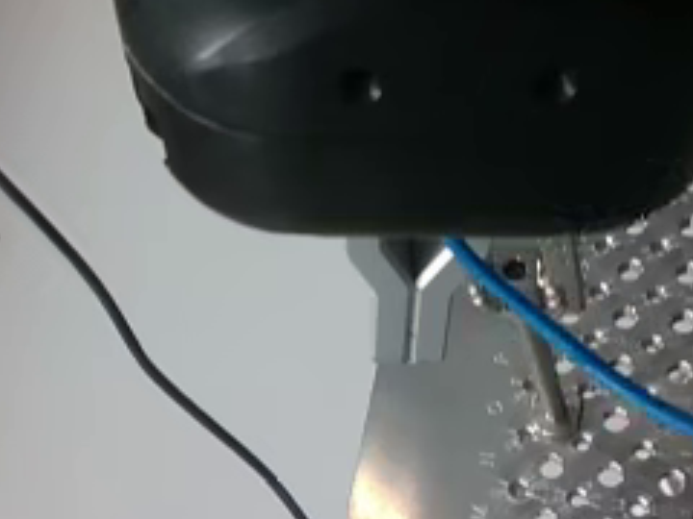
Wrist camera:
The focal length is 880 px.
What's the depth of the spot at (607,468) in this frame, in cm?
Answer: Around 30.7 centimetres.
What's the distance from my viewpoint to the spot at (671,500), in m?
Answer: 0.294 metres from the camera.
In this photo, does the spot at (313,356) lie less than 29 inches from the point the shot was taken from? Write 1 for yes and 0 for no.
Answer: 0
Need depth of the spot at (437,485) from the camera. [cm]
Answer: About 31.9 centimetres.
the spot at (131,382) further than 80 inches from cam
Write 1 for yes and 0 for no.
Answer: 0
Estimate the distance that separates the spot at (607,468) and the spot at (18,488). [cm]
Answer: About 102.8 centimetres apart.
